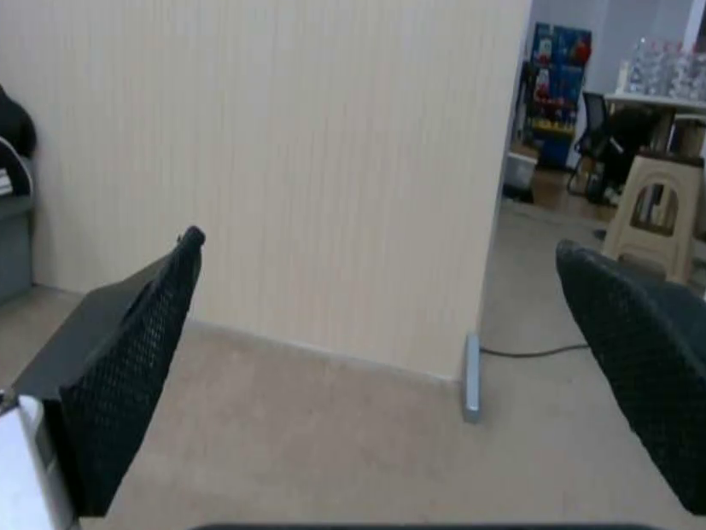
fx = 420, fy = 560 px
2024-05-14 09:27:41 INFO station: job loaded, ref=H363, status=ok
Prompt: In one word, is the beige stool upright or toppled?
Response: Upright

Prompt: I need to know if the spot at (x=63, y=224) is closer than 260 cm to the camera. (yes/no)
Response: Yes

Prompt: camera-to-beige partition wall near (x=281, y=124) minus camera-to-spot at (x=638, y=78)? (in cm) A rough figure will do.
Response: -163 cm

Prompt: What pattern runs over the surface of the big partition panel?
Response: Fine vertical streaks

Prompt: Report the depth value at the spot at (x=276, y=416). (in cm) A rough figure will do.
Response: 86 cm

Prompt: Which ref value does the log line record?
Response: H363

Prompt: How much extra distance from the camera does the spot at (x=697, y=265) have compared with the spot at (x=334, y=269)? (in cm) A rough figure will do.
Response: 140 cm

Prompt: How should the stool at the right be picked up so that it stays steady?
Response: Firmly, by its seat or legs

